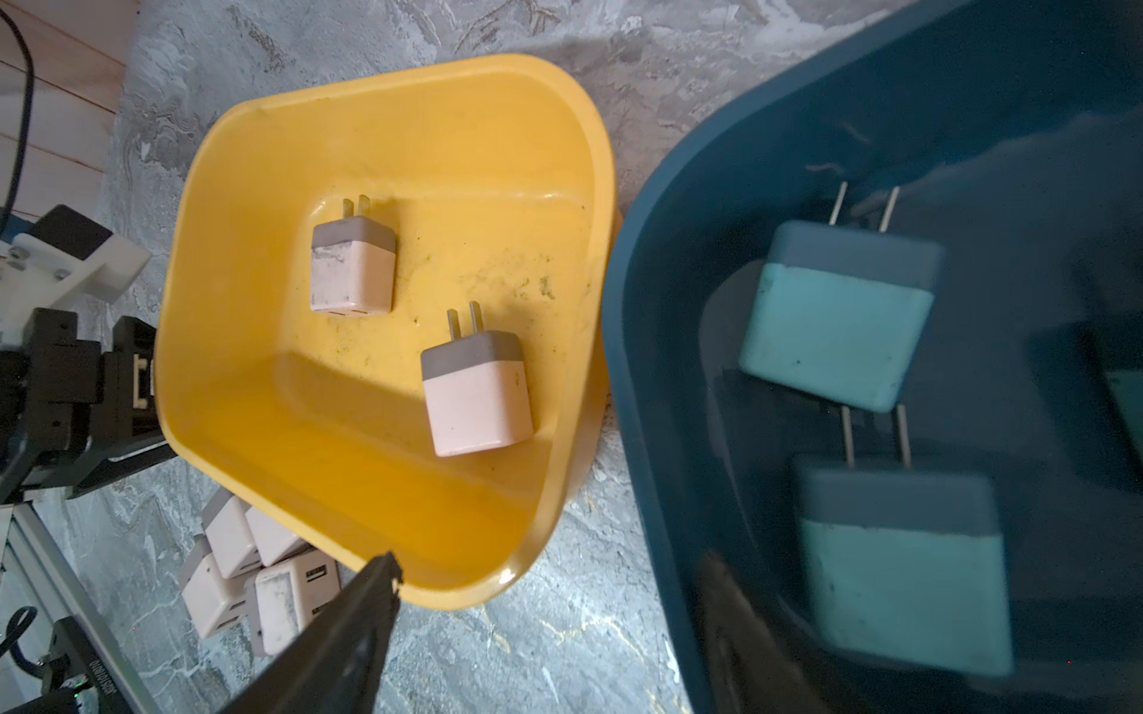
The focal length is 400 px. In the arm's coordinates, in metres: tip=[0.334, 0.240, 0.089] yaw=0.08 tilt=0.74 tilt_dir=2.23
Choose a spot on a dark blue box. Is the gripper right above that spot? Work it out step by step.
Dark blue box: pixel (805, 123)
Where the gripper would land: (641, 512)
Gap right in the image ≈ 0.059 m
Gap up in the image ≈ 0.107 m
Image right, in the arm's axes = (cos(yaw), sin(yaw)) = (cos(0.08), sin(0.08)) = (0.997, 0.080)
Image up, in the arm's axes = (-sin(yaw), cos(yaw)) = (-0.080, 0.997)
Move = gap right · image right + gap up · image up = 0.059 · (0.997, 0.080) + 0.107 · (-0.080, 0.997) = (0.050, 0.111) m
Target = tip + move = (0.334, 0.240) + (0.050, 0.111) = (0.384, 0.351) m
Length of the move = √(0.050² + 0.111²) = 0.122 m
Lined up (within 0.02 m)? 0.122 ≥ 0.02, so no
